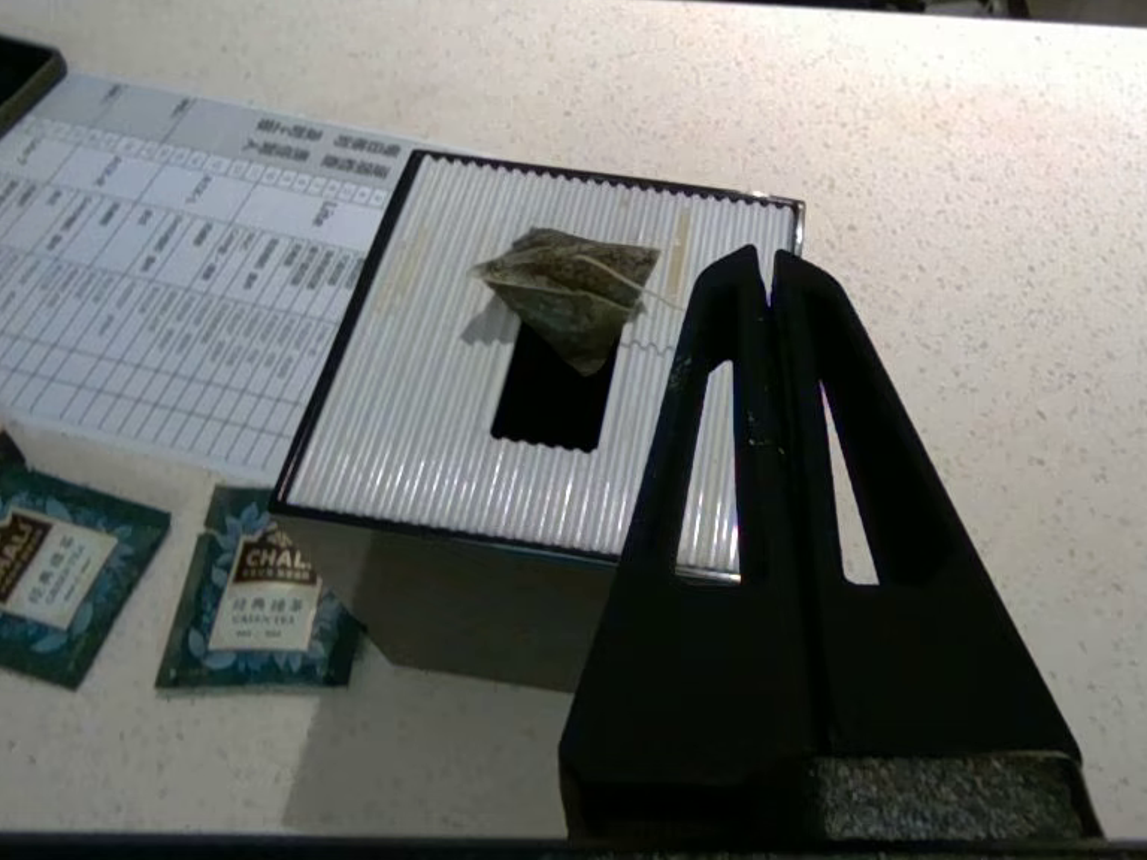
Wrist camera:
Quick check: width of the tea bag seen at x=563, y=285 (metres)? About 0.041m.
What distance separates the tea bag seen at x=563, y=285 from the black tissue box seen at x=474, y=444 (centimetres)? About 5.3cm.
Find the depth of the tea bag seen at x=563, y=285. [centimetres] About 28.6cm.
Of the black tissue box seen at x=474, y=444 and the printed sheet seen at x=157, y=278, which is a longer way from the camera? The printed sheet.
